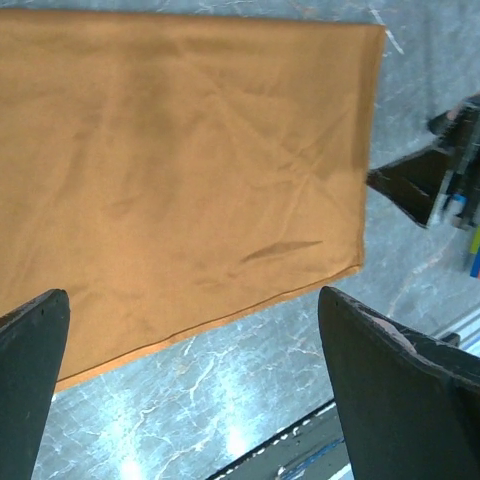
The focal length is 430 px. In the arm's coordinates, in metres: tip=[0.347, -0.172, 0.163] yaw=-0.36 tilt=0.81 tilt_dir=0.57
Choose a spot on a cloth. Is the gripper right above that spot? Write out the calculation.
Cloth: at (111, 157)
Where the gripper would land: (65, 218)
Gap right in the picture ≈ 0.032 m
Gap up in the picture ≈ 0.037 m
Picture right, in the arm's axes = (cos(yaw), sin(yaw)) = (cos(-0.36), sin(-0.36)) = (0.936, -0.352)
Picture up, in the arm's axes = (-sin(yaw), cos(yaw)) = (0.352, 0.936)
Move = gap right × picture right + gap up × picture up = 0.032 × (0.936, -0.352) + 0.037 × (0.352, 0.936) = (0.043, 0.023) m
Goal = tip + move = (0.347, -0.172) + (0.043, 0.023) = (0.390, -0.149) m
Distance to move = √(0.043² + 0.023²) = 0.049 m
Lined up (within 0.02 m)? 0.049 ≥ 0.02, so no
